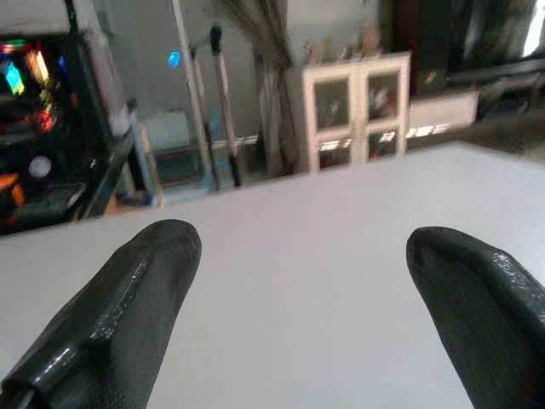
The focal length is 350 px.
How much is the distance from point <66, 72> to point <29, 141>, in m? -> Roughly 0.223 m.
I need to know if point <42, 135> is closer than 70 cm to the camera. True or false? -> false
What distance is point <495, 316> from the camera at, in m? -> The camera is 0.067 m from point <495, 316>.
